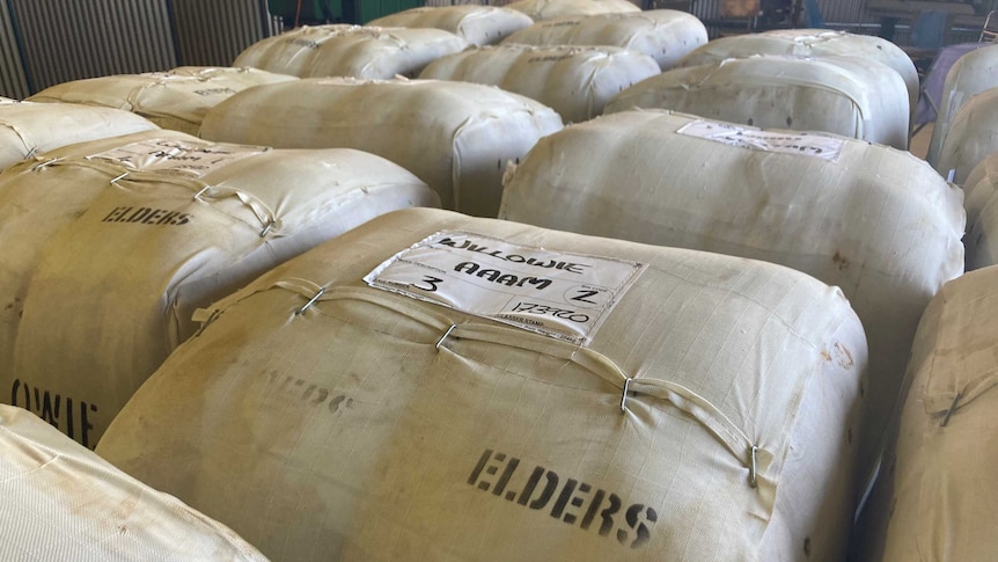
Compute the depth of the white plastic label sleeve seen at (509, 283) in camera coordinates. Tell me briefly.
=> About 1.23 metres from the camera.
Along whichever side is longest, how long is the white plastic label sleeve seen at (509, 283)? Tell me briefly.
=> About 0.31 metres, I think.
